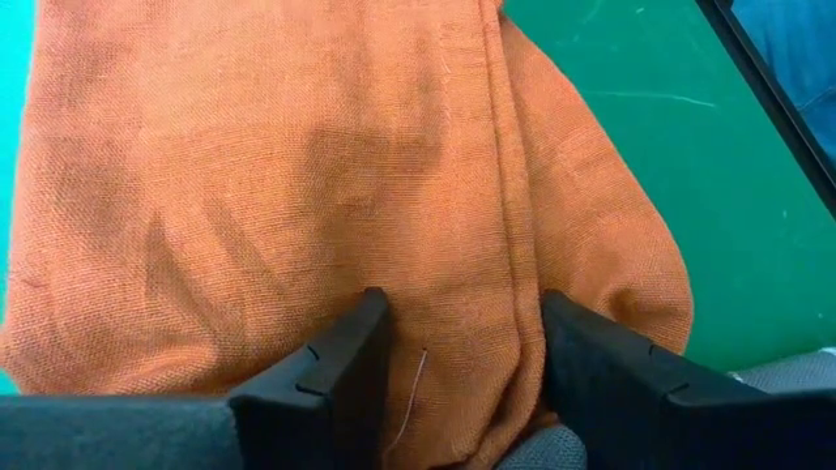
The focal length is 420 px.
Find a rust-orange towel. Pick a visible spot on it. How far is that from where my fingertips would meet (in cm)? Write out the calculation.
Where the fingertips would meet: at (461, 313), depth ≈ 11.0 cm
Rust-orange towel: at (261, 170), depth ≈ 10.4 cm
Ahead = object depth - fingertip depth = 10.4 - 11.0 = -0.6 cm
Right of the fingertips ≈ -4.9 cm
Down from the fingertips ≈ -3.6 cm
Straight-line distance = √(ahead² + right² + down²) = √((-0.6)² + (-4.9)² + (-3.6)²) = 6.1 cm
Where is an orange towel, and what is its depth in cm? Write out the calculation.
Location: (503, 392)
Edge pixels: (13, 235), (670, 235)
Apparent size = 670 - 13 = 657 px
True size ≈ 16.1 cm
Depth = focal length × true size / apparent size = 420 × 16.1 / 657 = 10.3 cm
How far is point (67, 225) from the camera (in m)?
0.096
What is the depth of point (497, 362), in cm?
10.2
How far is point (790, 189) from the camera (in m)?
0.164
